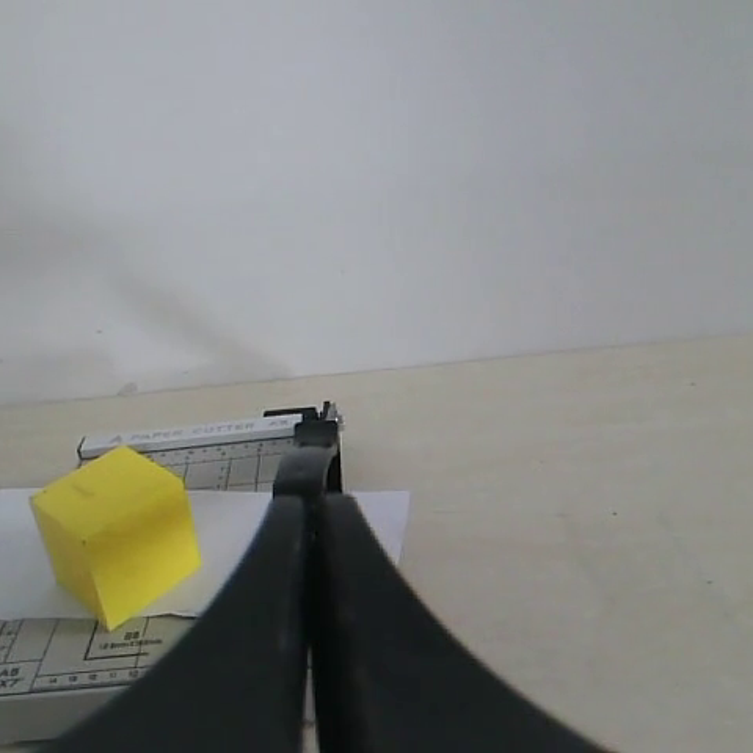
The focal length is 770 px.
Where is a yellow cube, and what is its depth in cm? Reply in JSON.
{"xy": [116, 524], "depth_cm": 40.3}
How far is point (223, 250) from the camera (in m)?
0.665
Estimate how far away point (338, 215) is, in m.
0.647
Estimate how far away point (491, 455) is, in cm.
57.5
